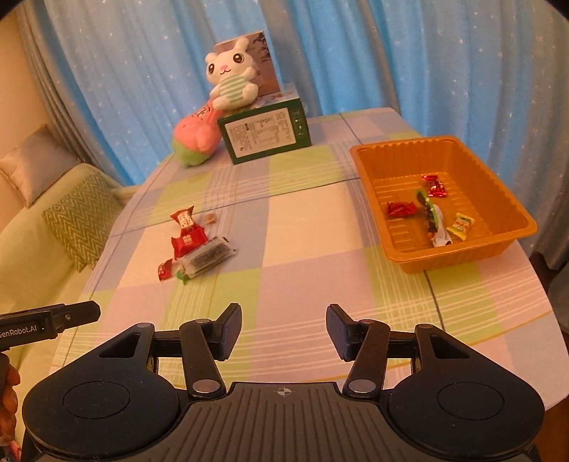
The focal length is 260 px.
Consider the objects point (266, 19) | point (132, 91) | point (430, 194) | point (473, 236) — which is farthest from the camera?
point (132, 91)

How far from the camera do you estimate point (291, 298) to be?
1.098ft

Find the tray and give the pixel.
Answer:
(370, 166)

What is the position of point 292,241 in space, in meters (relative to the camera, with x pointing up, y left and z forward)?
(0.006, -0.014, 0.406)

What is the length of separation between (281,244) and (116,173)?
1445mm

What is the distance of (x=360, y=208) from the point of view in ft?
1.383

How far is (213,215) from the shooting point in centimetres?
49.4

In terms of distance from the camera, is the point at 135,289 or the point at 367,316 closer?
the point at 367,316

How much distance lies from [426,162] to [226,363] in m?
0.463

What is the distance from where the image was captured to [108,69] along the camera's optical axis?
0.853 metres

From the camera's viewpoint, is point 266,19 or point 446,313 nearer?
point 446,313

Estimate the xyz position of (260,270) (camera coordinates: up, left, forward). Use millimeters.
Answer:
(-35, 33, 381)

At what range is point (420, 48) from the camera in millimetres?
591

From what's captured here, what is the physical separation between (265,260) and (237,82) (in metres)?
0.433

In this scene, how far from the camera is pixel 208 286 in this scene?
0.384 meters

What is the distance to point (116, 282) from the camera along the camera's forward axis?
0.446 meters

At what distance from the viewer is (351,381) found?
6.0cm

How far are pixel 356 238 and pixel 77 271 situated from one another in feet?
4.648
